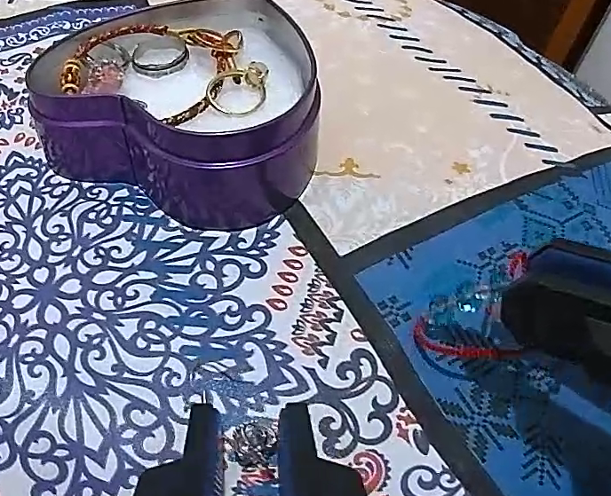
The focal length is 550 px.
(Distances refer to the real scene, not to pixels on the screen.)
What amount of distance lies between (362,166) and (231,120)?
0.047m

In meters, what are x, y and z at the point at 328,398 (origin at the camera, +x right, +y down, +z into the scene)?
(0.006, 0.037, 0.131)

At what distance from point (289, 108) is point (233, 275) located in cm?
5.0

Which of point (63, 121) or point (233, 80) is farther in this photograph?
point (233, 80)

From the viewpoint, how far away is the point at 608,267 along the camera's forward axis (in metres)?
0.108

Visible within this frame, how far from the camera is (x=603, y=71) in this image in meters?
1.054

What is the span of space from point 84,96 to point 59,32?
0.104 meters

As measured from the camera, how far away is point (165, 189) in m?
0.158

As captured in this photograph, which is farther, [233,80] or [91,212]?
[233,80]

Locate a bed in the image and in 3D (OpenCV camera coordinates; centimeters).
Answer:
[429,86], at (5.3, -6.8, 21.9)

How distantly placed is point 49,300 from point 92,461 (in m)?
0.049

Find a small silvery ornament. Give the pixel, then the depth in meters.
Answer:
[249, 441], 0.122 meters

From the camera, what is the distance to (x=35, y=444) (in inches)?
4.34

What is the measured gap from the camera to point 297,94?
0.166 m

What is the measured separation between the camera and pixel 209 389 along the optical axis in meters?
0.129

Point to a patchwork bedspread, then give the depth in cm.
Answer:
(39, 297), 13.8 cm

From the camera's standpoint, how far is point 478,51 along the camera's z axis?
25.2 cm

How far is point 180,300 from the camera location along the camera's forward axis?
0.476ft

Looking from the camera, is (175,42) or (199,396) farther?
(175,42)

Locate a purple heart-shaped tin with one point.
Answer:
(181, 129)

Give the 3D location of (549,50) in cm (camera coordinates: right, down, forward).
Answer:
(57.4, -46.5, 113.0)
